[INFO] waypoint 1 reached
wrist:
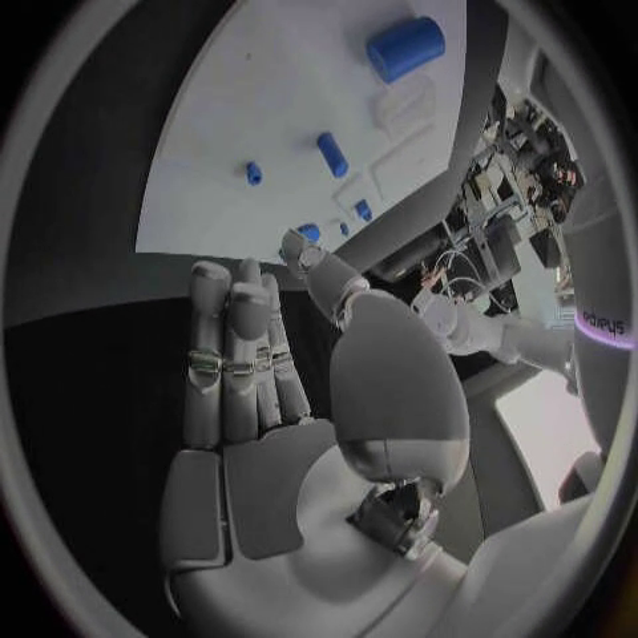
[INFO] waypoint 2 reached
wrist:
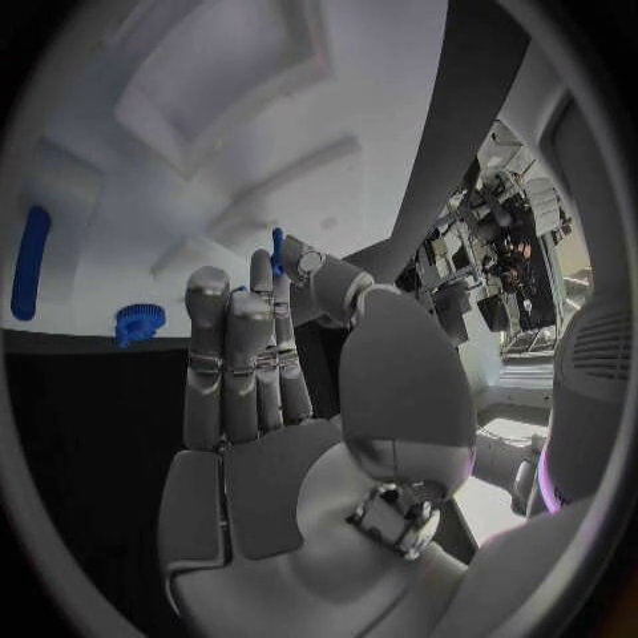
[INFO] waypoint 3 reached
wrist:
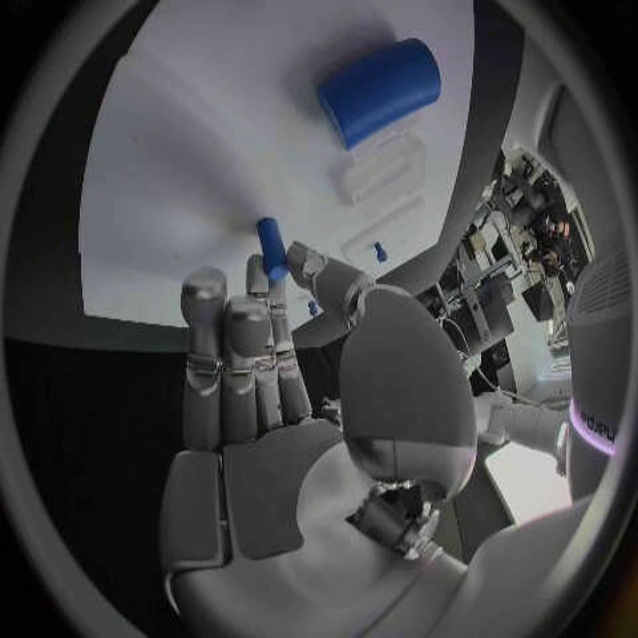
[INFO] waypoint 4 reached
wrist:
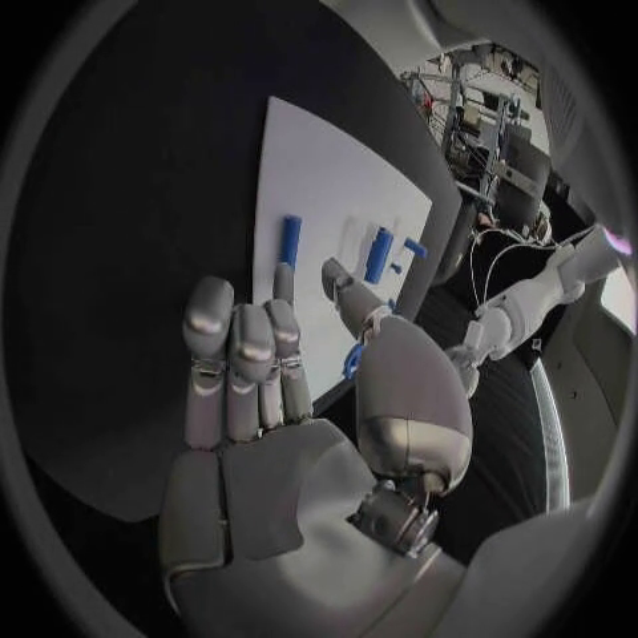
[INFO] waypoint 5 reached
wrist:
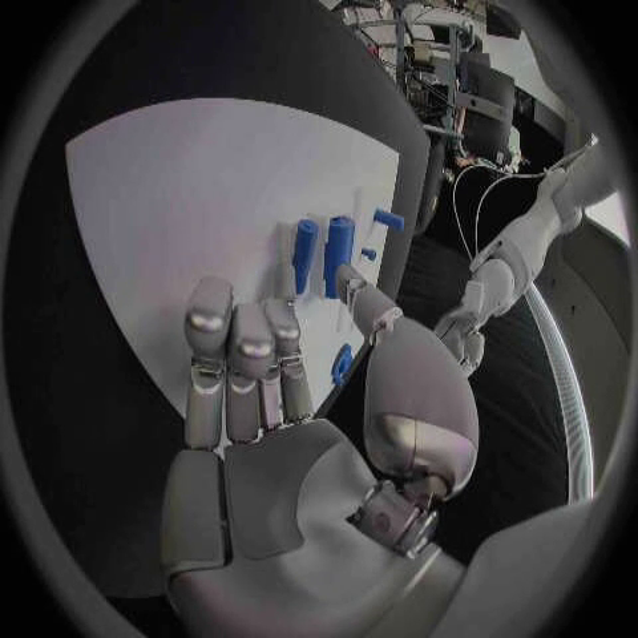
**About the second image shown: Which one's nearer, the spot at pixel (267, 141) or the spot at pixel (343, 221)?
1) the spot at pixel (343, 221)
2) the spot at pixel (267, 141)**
2)

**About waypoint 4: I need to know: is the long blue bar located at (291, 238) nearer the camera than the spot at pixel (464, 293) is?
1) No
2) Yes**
2)

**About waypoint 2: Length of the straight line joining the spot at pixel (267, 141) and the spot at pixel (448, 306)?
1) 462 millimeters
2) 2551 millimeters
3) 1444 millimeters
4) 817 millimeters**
3)

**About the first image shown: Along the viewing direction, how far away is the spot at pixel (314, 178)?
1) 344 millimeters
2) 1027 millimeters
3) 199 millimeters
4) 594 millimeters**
3)

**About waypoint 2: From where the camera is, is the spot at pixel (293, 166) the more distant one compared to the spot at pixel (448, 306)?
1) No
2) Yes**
1)

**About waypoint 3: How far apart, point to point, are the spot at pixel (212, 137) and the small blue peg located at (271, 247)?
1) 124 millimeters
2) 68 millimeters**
2)

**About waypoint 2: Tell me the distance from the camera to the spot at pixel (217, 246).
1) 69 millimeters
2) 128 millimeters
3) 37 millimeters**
2)

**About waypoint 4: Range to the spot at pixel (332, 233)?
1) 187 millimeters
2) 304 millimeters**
1)

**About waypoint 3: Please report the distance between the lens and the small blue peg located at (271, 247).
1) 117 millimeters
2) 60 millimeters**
1)

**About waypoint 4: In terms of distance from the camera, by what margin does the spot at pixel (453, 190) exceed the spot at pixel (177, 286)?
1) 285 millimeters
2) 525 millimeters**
1)

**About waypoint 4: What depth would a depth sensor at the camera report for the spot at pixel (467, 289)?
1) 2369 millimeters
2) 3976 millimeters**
1)

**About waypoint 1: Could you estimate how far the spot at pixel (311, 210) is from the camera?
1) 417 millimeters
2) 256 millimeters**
2)

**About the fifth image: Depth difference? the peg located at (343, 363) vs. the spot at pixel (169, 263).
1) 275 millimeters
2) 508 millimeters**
1)

